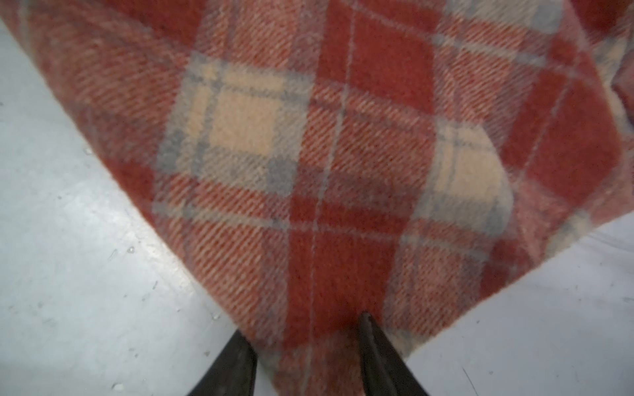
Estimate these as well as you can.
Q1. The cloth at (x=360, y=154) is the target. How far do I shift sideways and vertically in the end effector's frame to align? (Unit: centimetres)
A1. Right 2.0 centimetres, then up 6.3 centimetres.

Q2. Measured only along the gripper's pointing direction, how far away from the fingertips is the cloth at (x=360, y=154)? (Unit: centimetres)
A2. 2.4 centimetres.

